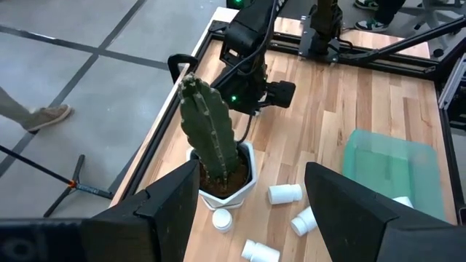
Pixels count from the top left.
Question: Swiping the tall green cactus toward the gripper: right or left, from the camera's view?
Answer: right

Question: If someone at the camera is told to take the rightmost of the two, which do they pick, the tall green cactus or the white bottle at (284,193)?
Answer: the white bottle

